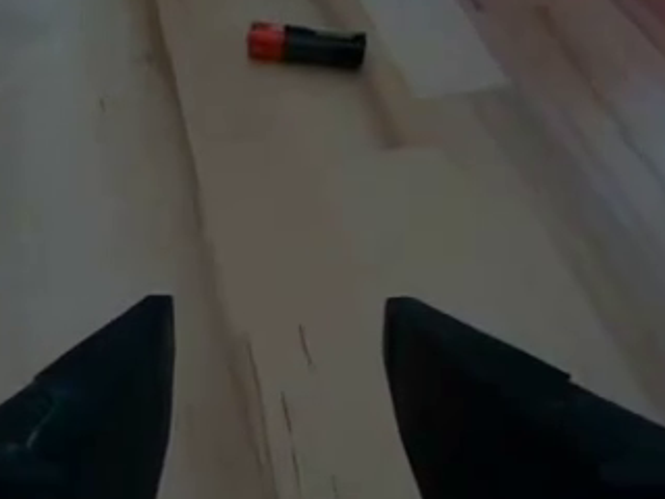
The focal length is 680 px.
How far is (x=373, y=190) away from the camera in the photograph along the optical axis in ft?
0.81

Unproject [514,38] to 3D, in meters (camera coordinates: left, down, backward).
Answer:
(-0.078, -0.093, -0.307)

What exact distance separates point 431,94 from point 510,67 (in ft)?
0.13

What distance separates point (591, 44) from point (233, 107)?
15.9cm

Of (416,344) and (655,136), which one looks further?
(655,136)

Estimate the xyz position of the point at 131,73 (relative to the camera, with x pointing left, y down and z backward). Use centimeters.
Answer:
(8.4, -7.4, -27.0)

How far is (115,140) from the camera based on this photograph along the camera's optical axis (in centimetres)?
24.7

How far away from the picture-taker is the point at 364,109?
0.27 m

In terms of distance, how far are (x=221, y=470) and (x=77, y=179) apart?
11.7 cm

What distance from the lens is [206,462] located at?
182 millimetres

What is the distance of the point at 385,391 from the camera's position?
0.20m

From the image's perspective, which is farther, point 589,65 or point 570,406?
point 589,65

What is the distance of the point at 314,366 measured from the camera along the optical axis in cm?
20.2

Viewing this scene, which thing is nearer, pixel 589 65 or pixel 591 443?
pixel 591 443

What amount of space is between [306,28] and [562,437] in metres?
0.26

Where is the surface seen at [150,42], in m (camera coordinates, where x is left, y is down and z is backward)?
(0.080, -0.091, -0.283)

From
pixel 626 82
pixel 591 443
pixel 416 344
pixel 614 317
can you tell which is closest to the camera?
pixel 591 443

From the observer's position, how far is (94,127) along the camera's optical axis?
0.25m

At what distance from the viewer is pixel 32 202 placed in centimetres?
22.5

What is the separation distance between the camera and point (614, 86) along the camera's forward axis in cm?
29.3

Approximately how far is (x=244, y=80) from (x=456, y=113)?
0.09 meters

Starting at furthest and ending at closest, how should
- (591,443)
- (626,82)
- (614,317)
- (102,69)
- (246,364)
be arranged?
(626,82), (102,69), (614,317), (246,364), (591,443)

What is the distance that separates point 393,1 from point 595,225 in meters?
0.14
